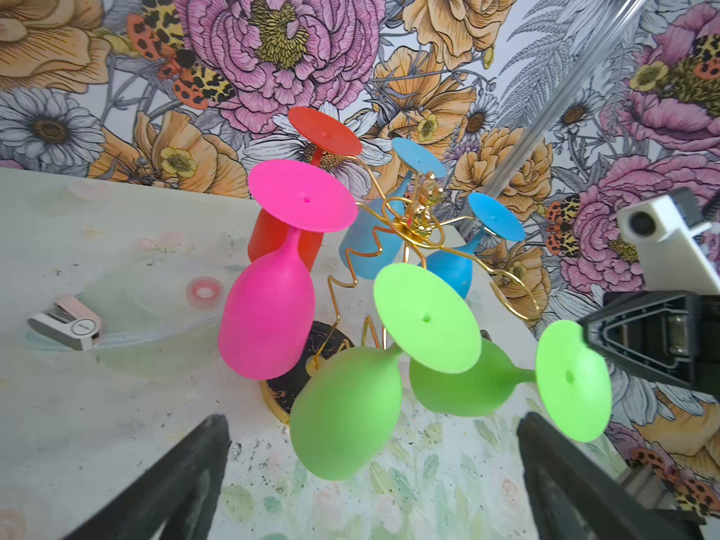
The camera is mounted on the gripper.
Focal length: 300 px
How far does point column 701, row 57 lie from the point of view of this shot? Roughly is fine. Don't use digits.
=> fifty-seven centimetres
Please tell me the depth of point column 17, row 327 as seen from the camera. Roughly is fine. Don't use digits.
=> thirty-six centimetres
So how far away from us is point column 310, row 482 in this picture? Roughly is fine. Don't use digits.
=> thirty-eight centimetres
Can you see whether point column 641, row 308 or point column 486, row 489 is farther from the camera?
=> point column 486, row 489
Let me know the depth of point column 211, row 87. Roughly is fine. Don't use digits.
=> fifty-two centimetres
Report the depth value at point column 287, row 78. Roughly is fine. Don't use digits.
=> fifty-five centimetres
